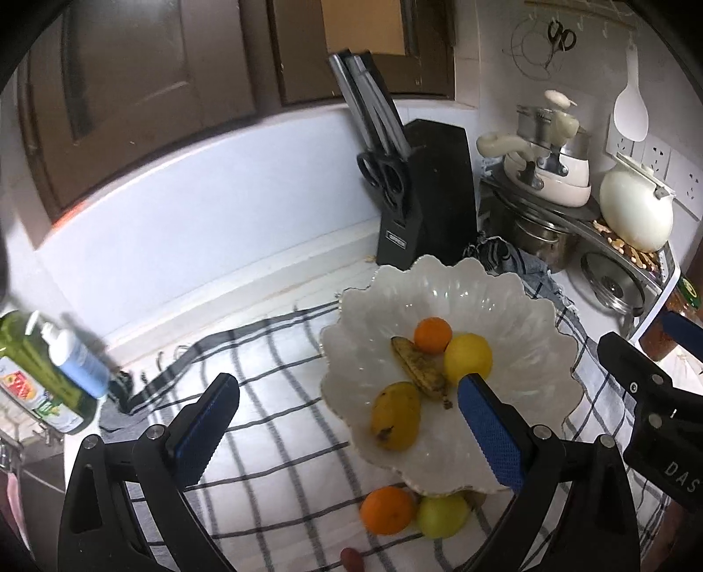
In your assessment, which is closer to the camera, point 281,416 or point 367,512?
point 367,512

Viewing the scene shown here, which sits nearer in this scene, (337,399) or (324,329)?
(337,399)

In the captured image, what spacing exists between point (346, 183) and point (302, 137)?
0.332 feet

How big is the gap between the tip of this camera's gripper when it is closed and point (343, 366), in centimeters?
14.9

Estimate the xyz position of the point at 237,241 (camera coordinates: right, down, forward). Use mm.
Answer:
(-156, -81, 354)

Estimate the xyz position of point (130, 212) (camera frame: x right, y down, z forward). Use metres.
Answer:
(-0.271, -0.107, 0.242)

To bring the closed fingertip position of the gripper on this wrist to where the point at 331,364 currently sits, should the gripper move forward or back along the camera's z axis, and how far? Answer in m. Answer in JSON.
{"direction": "forward", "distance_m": 0.129}

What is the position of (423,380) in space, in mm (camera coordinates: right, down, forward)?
(78, 84, 264)

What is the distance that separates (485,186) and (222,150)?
0.422m

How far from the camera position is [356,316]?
1.025 feet

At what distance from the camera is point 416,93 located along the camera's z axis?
0.390 meters

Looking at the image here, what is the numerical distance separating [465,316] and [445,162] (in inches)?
7.79

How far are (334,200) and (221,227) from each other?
0.170 metres

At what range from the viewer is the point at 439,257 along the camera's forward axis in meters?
0.385

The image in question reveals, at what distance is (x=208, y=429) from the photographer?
0.251 feet

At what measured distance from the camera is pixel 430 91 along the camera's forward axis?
15.56 inches

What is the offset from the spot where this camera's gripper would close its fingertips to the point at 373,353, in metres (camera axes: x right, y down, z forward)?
(0.029, 0.029, 0.182)

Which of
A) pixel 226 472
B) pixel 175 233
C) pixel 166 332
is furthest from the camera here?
pixel 166 332

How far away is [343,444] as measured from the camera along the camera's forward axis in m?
0.254

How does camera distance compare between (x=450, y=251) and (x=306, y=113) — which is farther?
(x=450, y=251)

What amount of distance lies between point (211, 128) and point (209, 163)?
5.1 centimetres

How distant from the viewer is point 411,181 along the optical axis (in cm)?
28.2

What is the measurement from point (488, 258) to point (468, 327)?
14.1 cm

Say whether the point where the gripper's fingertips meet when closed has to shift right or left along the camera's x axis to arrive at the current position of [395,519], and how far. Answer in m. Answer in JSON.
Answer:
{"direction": "right", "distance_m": 0.039}

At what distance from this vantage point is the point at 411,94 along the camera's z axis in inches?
15.34

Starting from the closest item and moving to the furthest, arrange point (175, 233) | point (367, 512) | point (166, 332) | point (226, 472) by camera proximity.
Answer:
point (367, 512) → point (226, 472) → point (175, 233) → point (166, 332)

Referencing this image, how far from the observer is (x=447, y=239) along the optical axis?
374 mm
